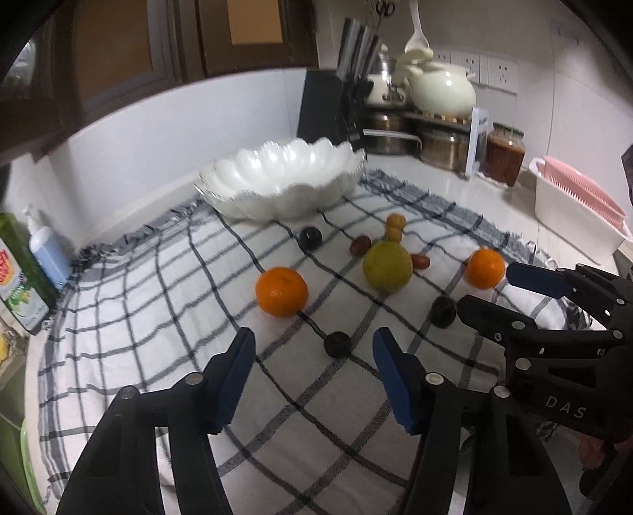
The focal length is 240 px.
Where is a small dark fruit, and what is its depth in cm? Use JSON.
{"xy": [311, 237], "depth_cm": 28.1}
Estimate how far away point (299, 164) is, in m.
0.47
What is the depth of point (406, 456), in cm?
11.8
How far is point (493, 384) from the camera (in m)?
0.14
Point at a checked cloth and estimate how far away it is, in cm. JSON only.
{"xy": [313, 439], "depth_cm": 13.6}
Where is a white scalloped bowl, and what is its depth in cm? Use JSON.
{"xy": [273, 181], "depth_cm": 44.8}
